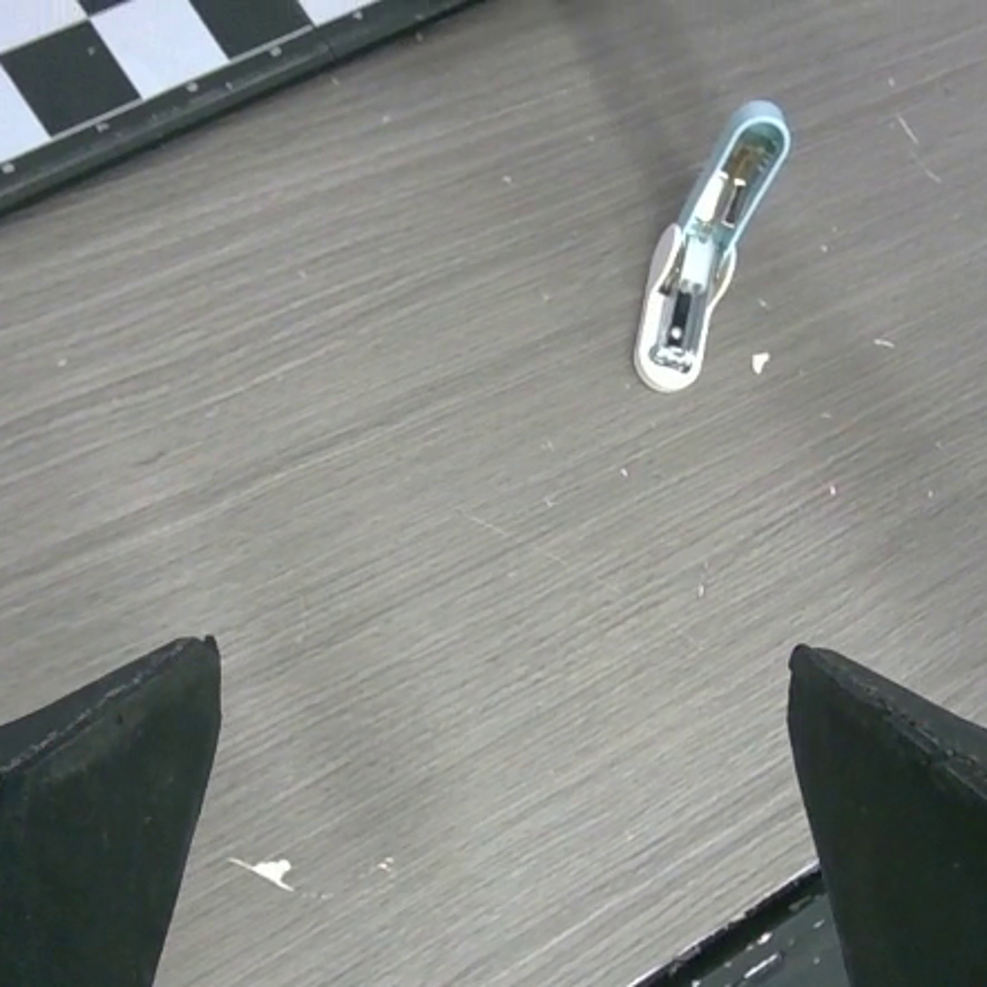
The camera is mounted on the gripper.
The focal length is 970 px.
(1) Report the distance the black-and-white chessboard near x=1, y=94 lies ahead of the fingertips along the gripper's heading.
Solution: 24.6 centimeters.
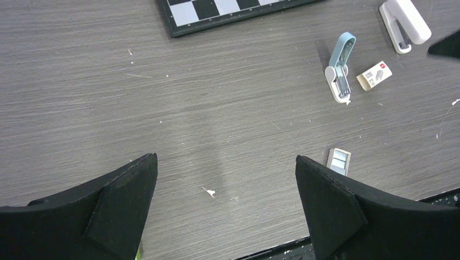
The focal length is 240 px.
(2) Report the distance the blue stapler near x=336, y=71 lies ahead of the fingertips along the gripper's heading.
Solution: 24.1 centimeters.
